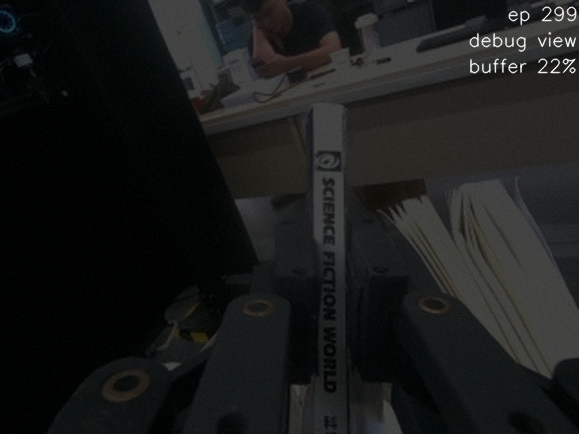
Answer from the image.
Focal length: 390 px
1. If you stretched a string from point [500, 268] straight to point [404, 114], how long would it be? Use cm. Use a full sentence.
Measured point to point, point [500, 268] and point [404, 114] are 133.4 cm apart.
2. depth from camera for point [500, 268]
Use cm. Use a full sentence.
Relative to the camera, point [500, 268] sits at a depth of 13.8 cm.
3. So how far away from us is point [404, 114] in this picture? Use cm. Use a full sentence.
The photo places point [404, 114] at a depth of 137.5 cm.
